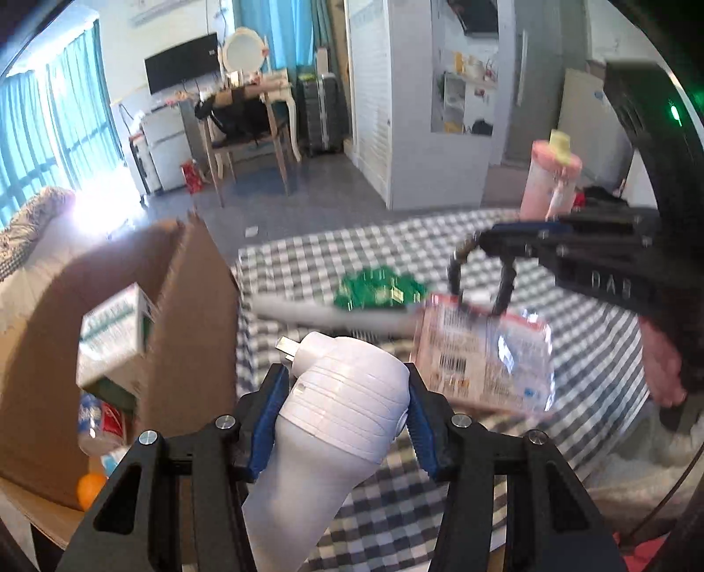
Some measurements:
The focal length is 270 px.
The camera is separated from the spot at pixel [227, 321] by 0.234 meters.
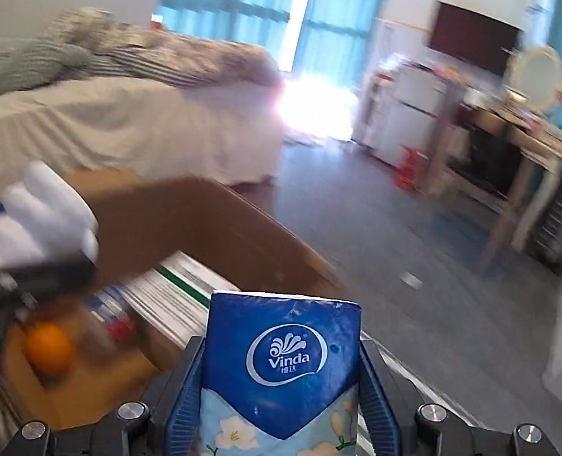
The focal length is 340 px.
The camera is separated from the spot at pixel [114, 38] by 1.235 meters.
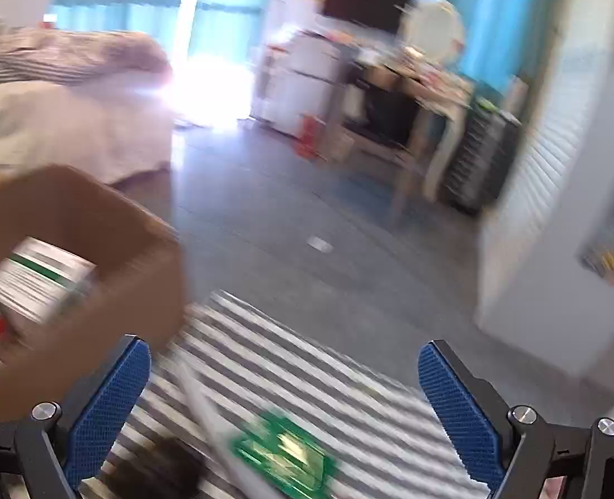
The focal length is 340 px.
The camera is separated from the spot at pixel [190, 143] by 2.091 meters.
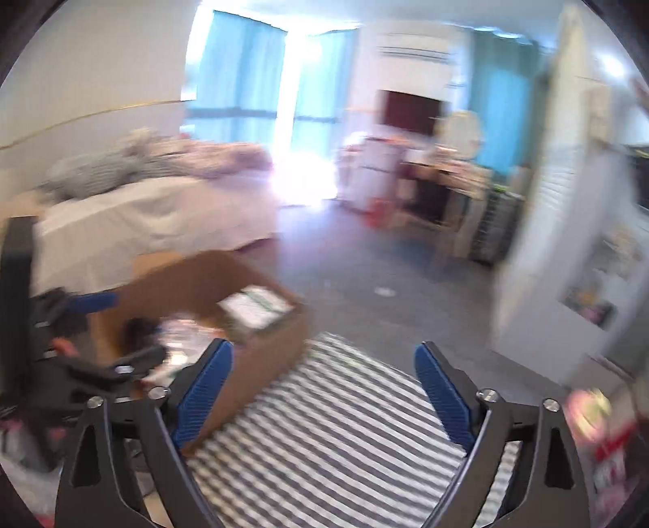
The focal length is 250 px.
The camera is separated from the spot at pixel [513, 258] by 1.480 meters.
